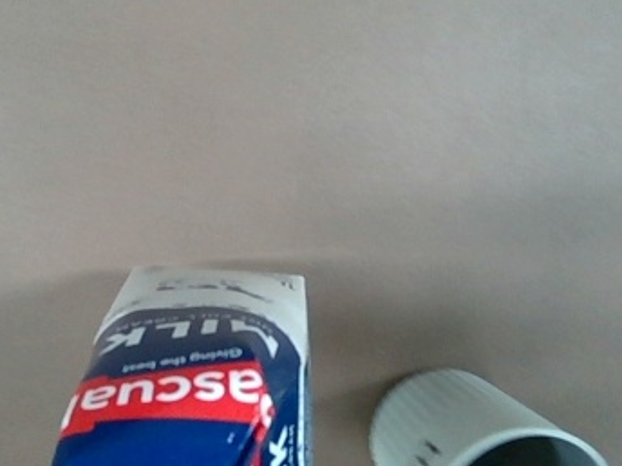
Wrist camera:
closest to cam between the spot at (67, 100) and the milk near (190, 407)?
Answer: milk near (190, 407)
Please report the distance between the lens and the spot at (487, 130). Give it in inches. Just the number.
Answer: 15.0
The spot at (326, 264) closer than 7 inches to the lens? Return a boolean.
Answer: False
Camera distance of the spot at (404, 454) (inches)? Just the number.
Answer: 13.0
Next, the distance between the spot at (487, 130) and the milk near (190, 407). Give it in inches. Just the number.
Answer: 11.0
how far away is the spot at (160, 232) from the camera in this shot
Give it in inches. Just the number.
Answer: 13.9
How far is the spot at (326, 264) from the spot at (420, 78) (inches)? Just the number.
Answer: 4.2
